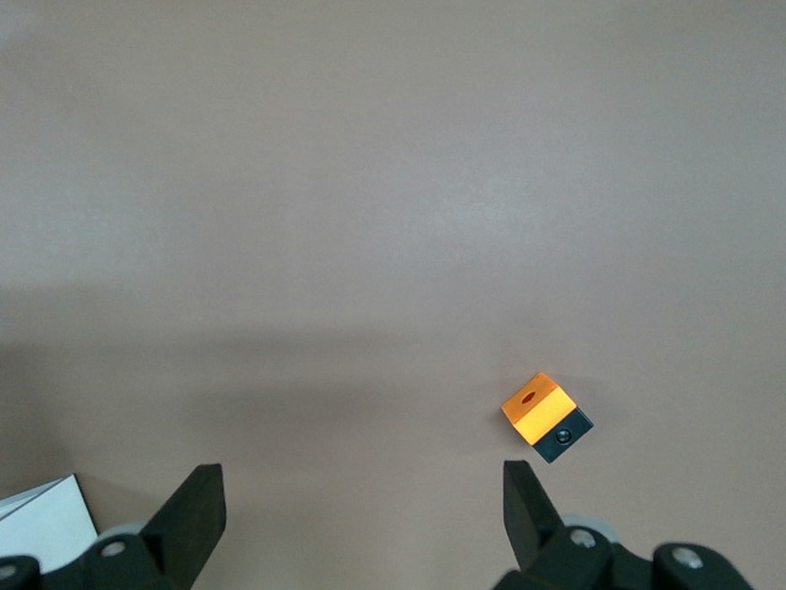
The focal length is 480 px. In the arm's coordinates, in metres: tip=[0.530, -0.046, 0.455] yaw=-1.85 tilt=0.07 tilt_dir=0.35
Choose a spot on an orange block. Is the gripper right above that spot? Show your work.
Orange block: at (542, 405)
Spot straight below the gripper: (398, 320)
Gap right in the picture ≈ 0.169 m
Gap up in the picture ≈ -0.094 m
Picture right, in the arm's axes = (cos(yaw), sin(yaw)) = (cos(-1.85), sin(-1.85)) = (-0.276, -0.961)
Picture up, in the arm's axes = (-sin(yaw), cos(yaw)) = (0.961, -0.276)
Move = gap right × picture right + gap up × picture up = 0.169 × (-0.276, -0.961) + (-0.094) × (0.961, -0.276) = (-0.137, -0.136) m
Goal = tip + move = (0.530, -0.046) + (-0.137, -0.136) = (0.393, -0.182) m
Length of the move = √((-0.137)² + (-0.136)²) = 0.193 m
Lined up (within 0.02 m)? 0.193 ≥ 0.02, so no
